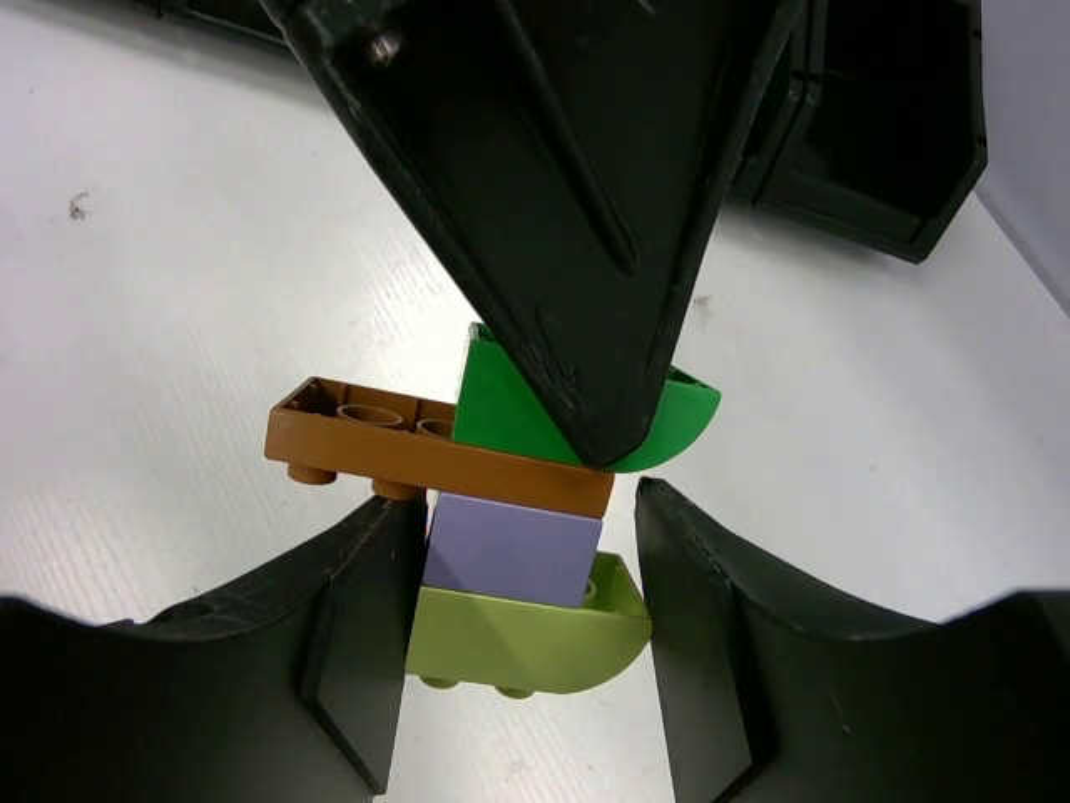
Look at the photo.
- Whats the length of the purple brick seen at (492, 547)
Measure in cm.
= 3.1
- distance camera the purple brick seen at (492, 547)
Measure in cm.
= 12.5
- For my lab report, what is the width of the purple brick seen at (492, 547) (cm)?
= 1.8
